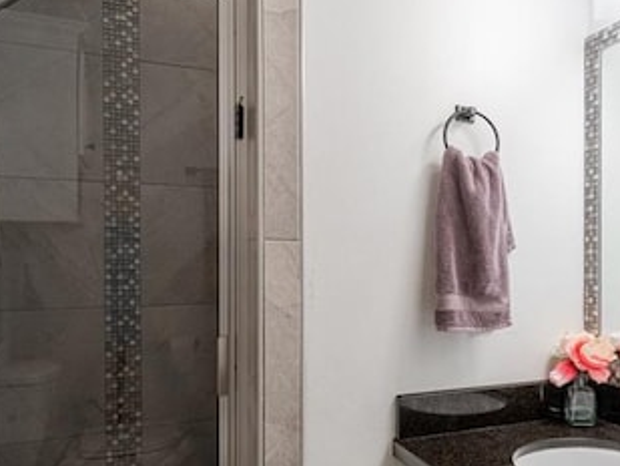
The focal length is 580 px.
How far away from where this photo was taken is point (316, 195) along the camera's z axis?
4.17 ft

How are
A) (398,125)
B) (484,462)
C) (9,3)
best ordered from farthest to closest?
(9,3) → (398,125) → (484,462)

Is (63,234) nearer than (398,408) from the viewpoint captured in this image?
No

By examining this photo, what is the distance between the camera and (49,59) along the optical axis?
165 cm

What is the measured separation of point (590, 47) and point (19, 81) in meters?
1.45

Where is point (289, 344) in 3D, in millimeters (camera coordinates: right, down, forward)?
(-32, 233, 1240)

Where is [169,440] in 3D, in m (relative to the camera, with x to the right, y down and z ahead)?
(-0.37, 0.58, 1.71)

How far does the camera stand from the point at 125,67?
1.66 meters

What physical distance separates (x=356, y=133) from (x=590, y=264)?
0.69 meters

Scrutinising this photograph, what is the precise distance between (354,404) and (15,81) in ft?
3.80

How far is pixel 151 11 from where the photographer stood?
1.58 m

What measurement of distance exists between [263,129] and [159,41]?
52 centimetres

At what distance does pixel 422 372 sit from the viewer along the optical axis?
4.31 ft

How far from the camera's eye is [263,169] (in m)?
1.24

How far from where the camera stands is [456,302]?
125 cm

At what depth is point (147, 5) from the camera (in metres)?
1.59

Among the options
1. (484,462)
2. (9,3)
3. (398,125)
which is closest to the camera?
(484,462)

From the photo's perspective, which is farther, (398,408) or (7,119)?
(7,119)

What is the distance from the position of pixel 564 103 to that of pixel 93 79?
1.21m

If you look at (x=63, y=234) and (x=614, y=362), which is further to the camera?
(x=63, y=234)

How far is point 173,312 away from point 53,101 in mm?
611

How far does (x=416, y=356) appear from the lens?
1.31 metres

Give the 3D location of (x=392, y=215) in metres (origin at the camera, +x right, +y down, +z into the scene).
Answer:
(0.19, -0.04, 1.31)
